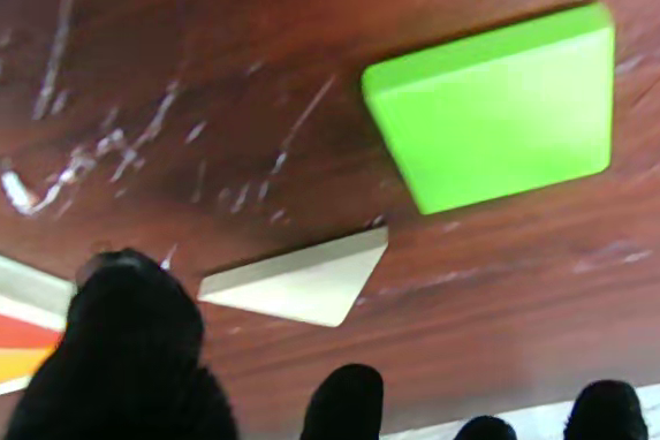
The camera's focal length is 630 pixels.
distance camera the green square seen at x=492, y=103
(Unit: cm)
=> Depth: 13.3 centimetres.
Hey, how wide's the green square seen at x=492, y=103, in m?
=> 0.050 metres wide.
